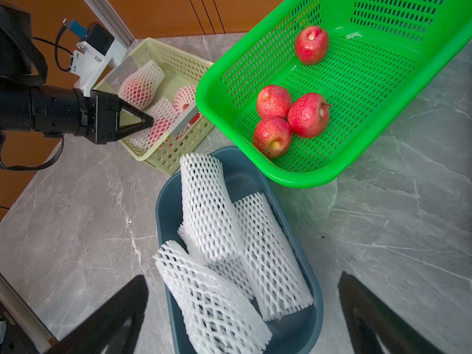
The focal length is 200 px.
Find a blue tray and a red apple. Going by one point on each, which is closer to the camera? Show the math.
Blue tray: pixel (296, 331), depth ≈ 22.7 cm
Red apple: pixel (311, 43), depth ≈ 35.6 cm
Compare the depths: 22.7 < 35.6
Closer: blue tray
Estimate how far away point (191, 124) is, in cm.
37.1
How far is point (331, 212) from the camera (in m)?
0.28
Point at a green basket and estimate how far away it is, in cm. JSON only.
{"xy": [374, 70], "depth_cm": 35.0}
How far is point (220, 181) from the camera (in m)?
0.28
